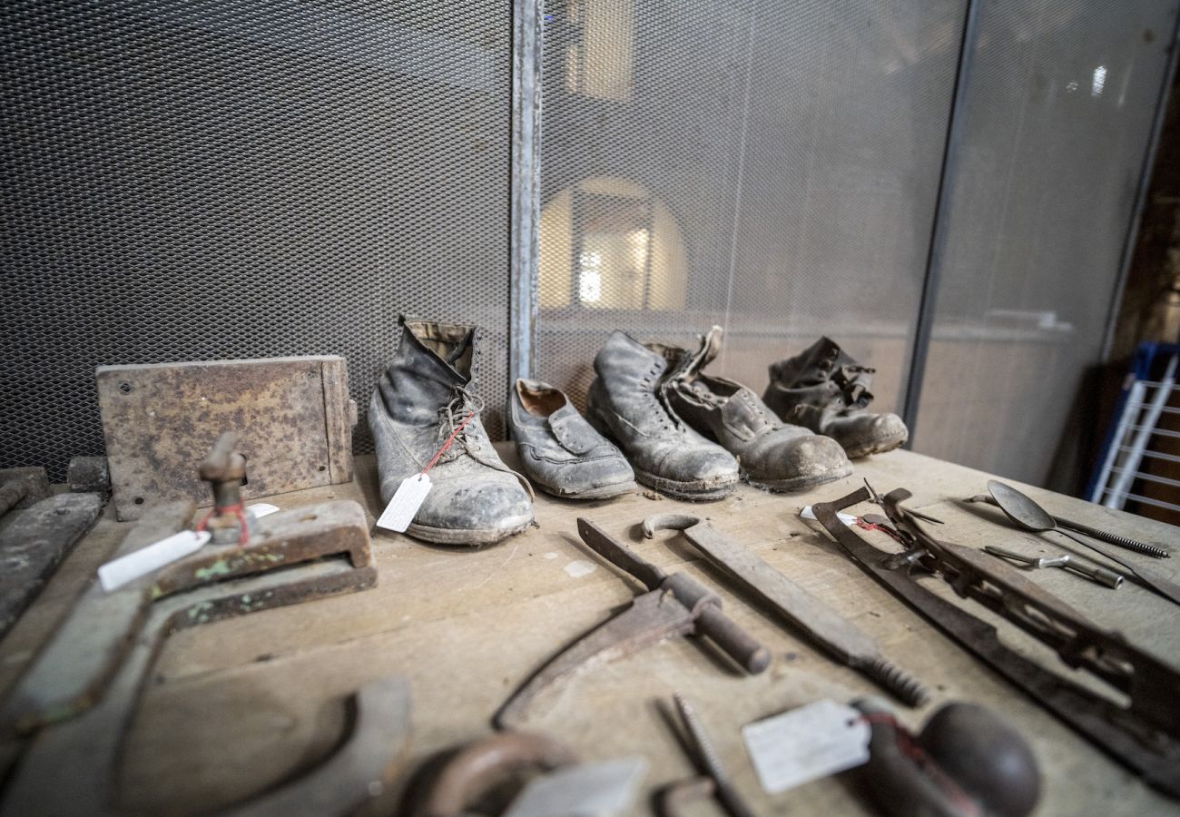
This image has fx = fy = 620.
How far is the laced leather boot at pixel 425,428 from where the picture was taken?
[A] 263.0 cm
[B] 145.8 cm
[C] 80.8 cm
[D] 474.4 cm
C
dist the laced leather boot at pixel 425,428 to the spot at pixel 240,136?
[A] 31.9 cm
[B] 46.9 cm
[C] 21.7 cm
B
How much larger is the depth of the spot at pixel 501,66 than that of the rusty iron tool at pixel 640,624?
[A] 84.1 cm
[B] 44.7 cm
B
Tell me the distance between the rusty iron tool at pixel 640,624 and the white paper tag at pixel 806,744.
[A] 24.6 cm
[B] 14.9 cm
B
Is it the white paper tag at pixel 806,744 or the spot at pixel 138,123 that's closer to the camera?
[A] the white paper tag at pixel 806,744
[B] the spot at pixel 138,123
A
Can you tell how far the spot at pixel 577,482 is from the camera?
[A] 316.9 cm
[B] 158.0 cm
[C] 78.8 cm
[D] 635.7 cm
C
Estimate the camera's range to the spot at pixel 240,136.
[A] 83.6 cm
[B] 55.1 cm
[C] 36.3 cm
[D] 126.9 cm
A
